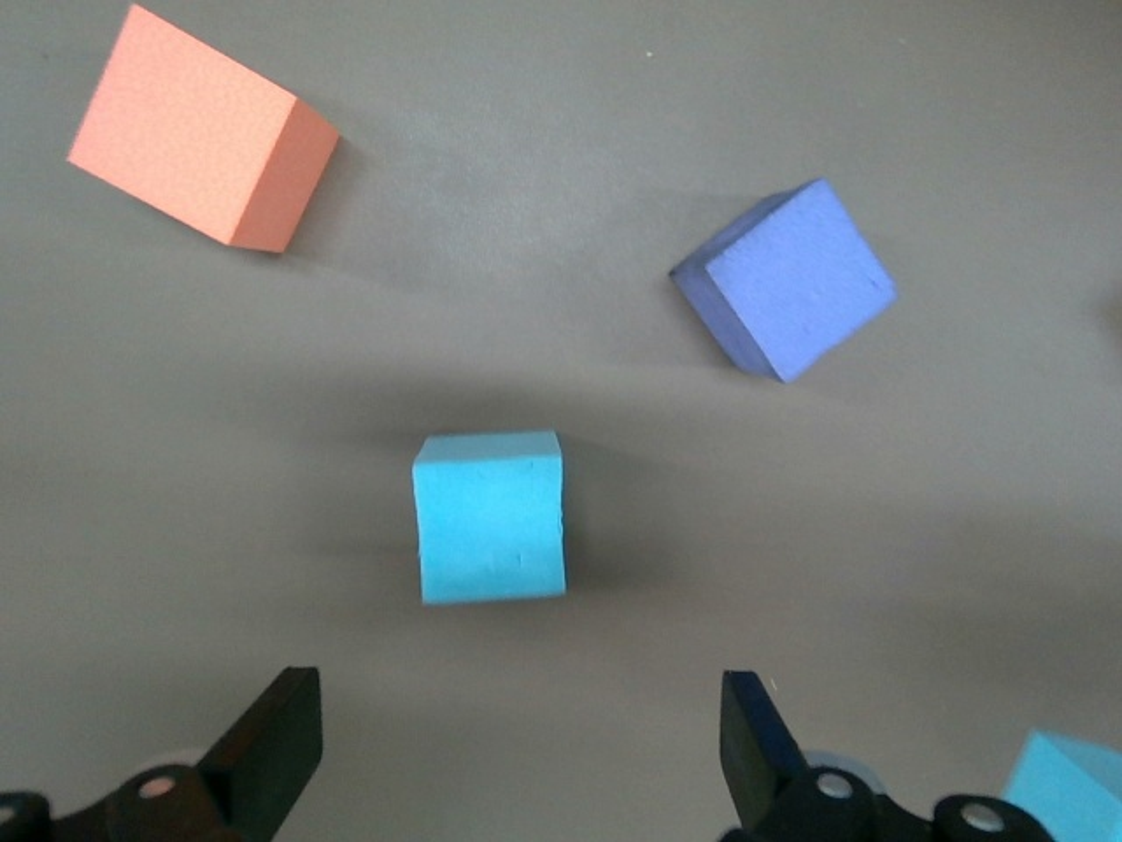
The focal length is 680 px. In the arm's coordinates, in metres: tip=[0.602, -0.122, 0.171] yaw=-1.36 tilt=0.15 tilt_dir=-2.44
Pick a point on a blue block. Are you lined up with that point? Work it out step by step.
Blue block: pixel (488, 486)
Spot straight below the gripper: (520, 520)
Gap right in the image ≈ -0.012 m
Gap up in the image ≈ 0.014 m
Image right, in the arm's axes = (cos(yaw), sin(yaw)) = (cos(-1.36), sin(-1.36)) = (0.209, -0.978)
Image up, in the arm's axes = (-sin(yaw), cos(yaw)) = (0.978, 0.209)
Move = gap right · image right + gap up · image up = -0.012 · (0.209, -0.978) + 0.014 · (0.978, 0.209) = (0.011, 0.015) m
Goal = tip + move = (0.602, -0.122) + (0.011, 0.015) = (0.613, -0.107) m
Distance to move = √(0.011² + 0.015²) = 0.019 m
Lined up (within 0.02 m)? 0.019 < 0.02, so yes
